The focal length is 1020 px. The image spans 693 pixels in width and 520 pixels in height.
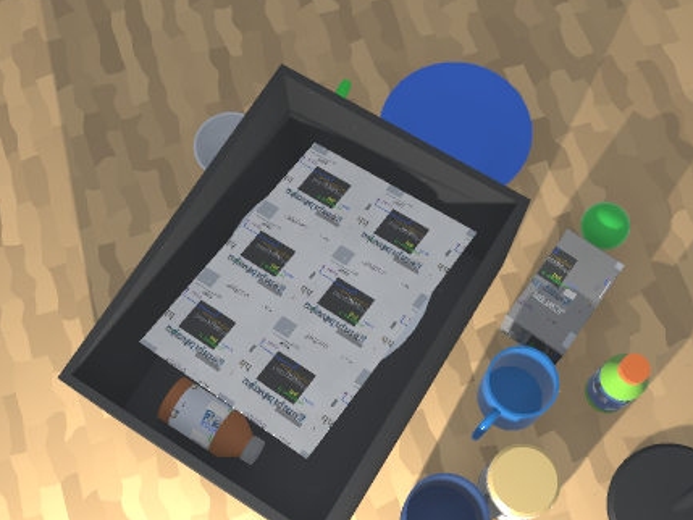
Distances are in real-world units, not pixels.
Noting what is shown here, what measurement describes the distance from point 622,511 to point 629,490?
2.4cm

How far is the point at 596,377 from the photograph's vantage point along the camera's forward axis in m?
1.135

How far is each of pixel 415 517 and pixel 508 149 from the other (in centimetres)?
46.0

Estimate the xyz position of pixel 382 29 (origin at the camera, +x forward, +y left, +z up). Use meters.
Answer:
(1.345, -0.047, 0.304)

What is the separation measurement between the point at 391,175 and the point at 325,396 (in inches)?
11.65

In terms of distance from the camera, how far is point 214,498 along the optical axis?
3.818 ft

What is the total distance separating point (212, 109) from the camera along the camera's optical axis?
1.313 meters

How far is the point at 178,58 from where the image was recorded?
133.6cm

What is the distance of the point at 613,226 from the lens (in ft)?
3.932

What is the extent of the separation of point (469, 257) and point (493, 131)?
0.560 ft

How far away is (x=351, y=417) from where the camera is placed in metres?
1.187

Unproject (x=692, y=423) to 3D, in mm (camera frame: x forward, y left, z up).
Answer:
(1183, -392, -186)

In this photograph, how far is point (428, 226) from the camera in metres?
1.075

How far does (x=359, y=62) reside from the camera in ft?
4.366

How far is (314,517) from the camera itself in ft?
3.784

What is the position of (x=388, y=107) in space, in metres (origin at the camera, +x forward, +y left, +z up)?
(1.289, -0.053, 0.193)

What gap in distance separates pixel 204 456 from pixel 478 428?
0.315 meters
